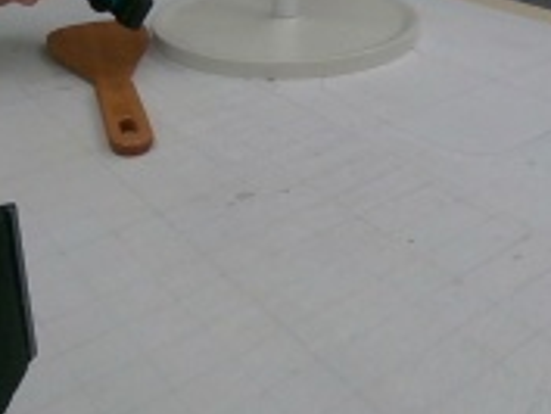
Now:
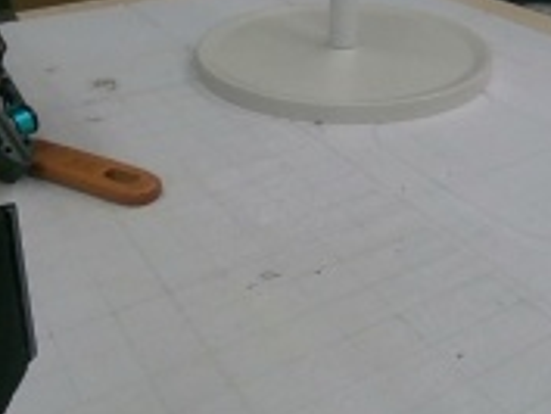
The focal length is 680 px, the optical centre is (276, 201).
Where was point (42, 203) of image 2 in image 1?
[30, 156]
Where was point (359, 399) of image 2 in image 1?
[332, 277]
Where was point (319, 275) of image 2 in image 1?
[287, 193]
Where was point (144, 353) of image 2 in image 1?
[146, 259]
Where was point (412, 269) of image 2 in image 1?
[365, 183]
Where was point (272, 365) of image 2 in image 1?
[257, 259]
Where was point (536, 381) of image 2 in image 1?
[474, 253]
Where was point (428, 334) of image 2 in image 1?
[383, 228]
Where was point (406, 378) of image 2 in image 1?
[369, 259]
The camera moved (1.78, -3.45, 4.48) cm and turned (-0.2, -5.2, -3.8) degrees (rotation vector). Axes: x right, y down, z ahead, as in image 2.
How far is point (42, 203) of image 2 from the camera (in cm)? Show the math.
Same point in image 1: (30, 156)
Lens distortion: small
With the camera's turn undone = (30, 156) rotated by (0.2, 5.2, 3.8) degrees = (101, 141)
Disparity in y = 141 - 203 = -62 px
Pixels from centre = 141 - 201 = -60 px
Depth = (focal length * move down - pixels from centre * move ahead) / disparity = (680 * (-3.45) - (-60) * 4.48) / (-62) = (-2346 - (-268.8)) / (-62) = -2077.2 / (-62) = 33.5 cm
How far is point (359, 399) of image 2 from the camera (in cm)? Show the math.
Same point in image 1: (332, 277)
Lens distortion: small
With the camera's turn undone = (332, 277) rotated by (0.2, 5.2, 3.8) degrees = (390, 281)
Disparity in y = 281 - 399 = -118 px
Pixels from centre = 281 - 201 = 80 px
Depth = (focal length * move down - pixels from centre * move ahead) / disparity = (680 * (-3.45) - 80 * 4.48) / (-118) = (-2346 - 358.4) / (-118) = -2704.4 / (-118) = 22.9 cm
